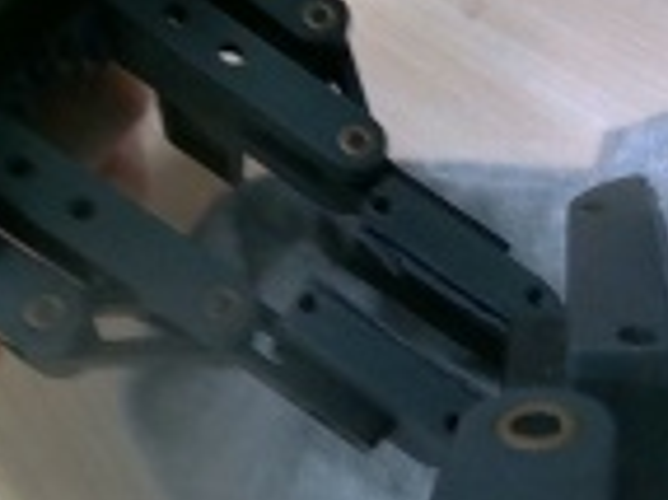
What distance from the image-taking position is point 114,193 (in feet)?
0.498

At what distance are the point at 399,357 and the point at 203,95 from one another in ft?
0.185

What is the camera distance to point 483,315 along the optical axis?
0.151 m

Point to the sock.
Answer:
(656, 156)

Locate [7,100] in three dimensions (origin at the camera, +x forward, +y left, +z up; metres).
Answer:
(0.167, 0.047, 0.023)

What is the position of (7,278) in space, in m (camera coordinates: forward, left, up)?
(0.148, 0.041, -0.003)

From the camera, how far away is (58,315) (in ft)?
0.483

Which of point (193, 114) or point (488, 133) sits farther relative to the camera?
point (488, 133)

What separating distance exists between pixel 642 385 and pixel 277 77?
106 millimetres

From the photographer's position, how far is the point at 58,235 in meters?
0.148

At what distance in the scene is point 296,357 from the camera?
149 mm

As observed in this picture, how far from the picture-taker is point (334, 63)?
0.170m

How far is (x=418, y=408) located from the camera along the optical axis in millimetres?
137

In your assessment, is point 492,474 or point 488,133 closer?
point 492,474

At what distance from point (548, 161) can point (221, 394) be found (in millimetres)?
79

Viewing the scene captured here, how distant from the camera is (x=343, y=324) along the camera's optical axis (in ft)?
0.469

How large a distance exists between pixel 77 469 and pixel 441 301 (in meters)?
0.108
